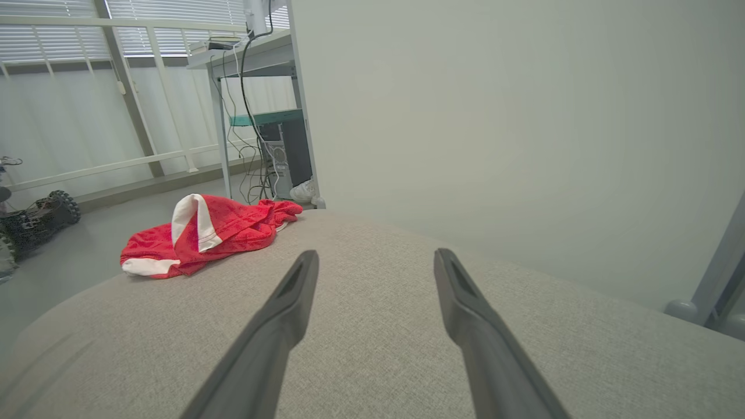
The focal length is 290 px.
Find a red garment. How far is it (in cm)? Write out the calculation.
Pixel: (218, 227)
Endpoints: (196, 194), (219, 258)
Size in pixels = √((219 − 196)² + (258 − 194)²) = 68 px
Actual size ≈ 8.8 cm
Depth = focal length × actual size ÷ size in pixels = 290 × 8.8 ÷ 68 = 37.5 cm
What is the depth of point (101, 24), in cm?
165.1
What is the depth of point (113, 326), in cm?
29.0
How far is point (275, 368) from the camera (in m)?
0.069
